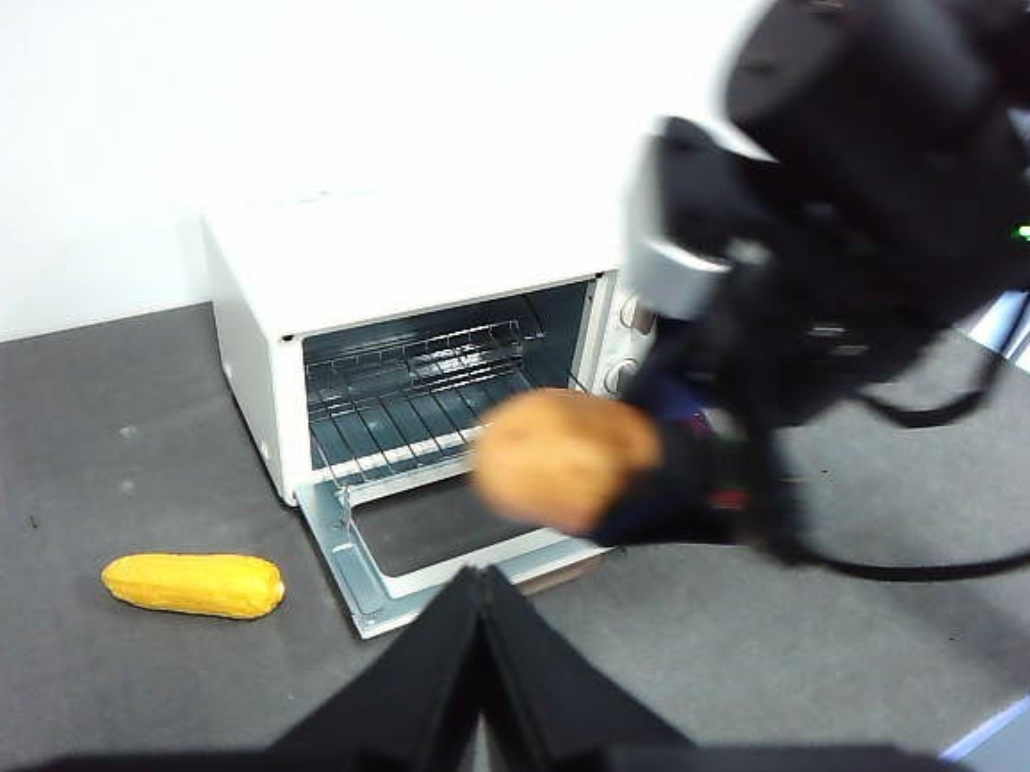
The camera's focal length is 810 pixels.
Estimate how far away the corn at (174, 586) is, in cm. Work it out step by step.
Physical span ≈ 13.0 cm
Endpoints: (106, 586), (282, 586)
Span in the image = 282 − 106 = 176 px
Depth = focal length × physical span / span in the image = 810 × 13.0 / 176 = 59.8 cm
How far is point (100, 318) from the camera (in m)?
0.884
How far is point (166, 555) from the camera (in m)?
0.614
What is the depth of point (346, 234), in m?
0.659
